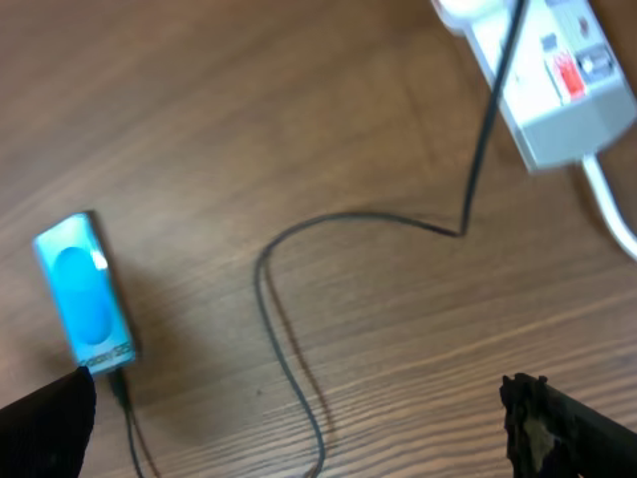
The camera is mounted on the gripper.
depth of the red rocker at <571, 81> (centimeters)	27
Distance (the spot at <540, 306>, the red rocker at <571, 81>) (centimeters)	15
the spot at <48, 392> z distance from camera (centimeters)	8
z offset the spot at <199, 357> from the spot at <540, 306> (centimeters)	7
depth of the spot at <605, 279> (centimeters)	29
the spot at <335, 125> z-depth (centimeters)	33
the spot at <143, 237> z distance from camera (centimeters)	38
